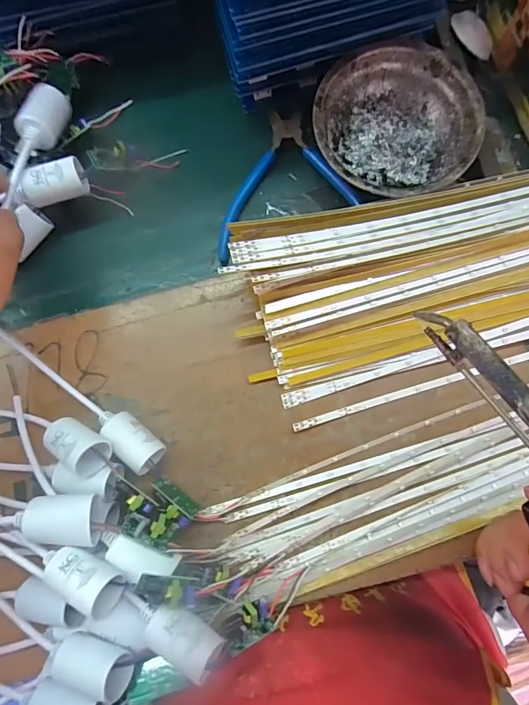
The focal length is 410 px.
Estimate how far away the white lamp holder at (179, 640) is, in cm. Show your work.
Edge pixels: (152, 614), (214, 662)
Actual size ≈ 4.7 cm
Apparent size = √((214 − 152)² + (662 − 614)²) = 78 px
Distance from the camera = focal length × actual size ÷ apparent size = 410 × 4.7 ÷ 78 = 24.7 cm
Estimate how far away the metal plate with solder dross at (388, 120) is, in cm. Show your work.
Edge pixels: (312, 119), (485, 119)
Actual size ≈ 13.8 cm
Apparent size = 485 − 312 = 173 px
Distance from the camera = focal length × actual size ÷ apparent size = 410 × 13.8 ÷ 173 = 32.7 cm
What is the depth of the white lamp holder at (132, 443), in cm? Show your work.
Edge pixels: (105, 418), (156, 464)
Actual size ≈ 5.2 cm
Apparent size = √((156 − 105)² + (464 − 418)²) = 69 px
Distance from the camera = focal length × actual size ÷ apparent size = 410 × 5.2 ÷ 69 = 30.9 cm
